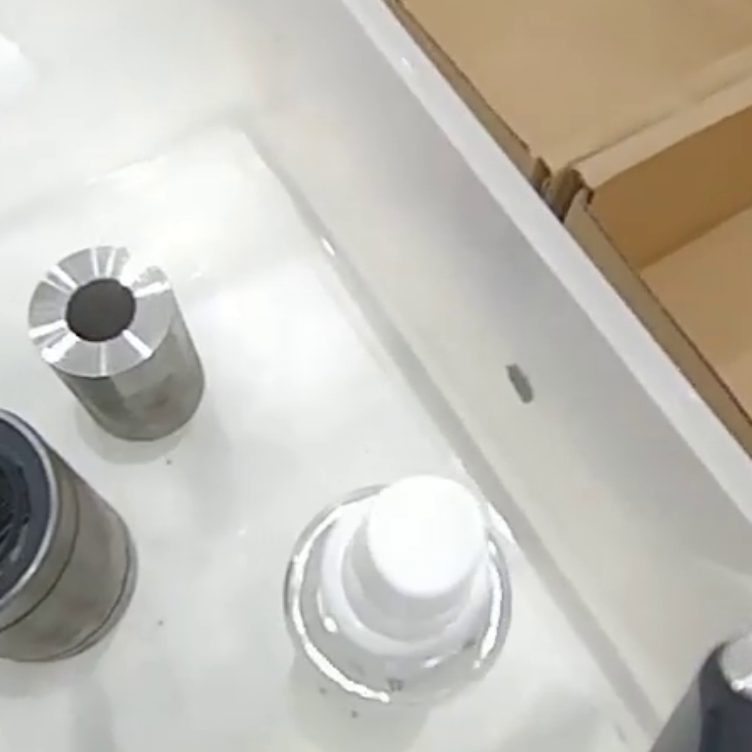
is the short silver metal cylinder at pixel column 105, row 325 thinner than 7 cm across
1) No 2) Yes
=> 2
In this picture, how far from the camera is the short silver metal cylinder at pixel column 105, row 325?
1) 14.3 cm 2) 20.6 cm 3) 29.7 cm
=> 2
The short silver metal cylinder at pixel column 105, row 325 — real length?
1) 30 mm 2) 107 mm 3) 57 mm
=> 3
